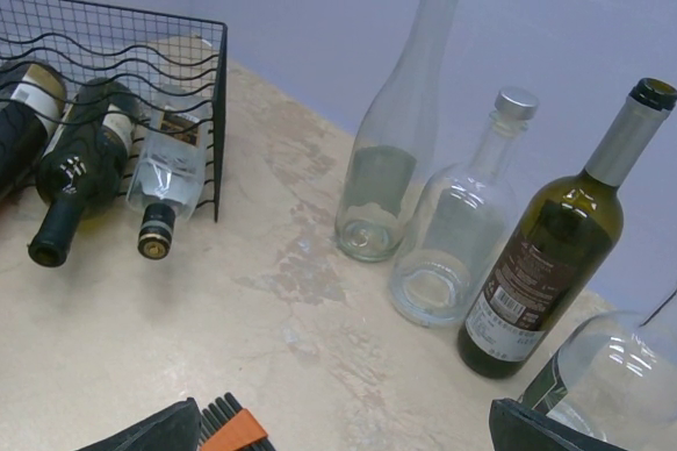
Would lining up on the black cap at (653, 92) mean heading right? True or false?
True.
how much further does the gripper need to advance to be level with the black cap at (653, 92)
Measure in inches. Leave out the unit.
9.2
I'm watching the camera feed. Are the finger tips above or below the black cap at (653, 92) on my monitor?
Below.
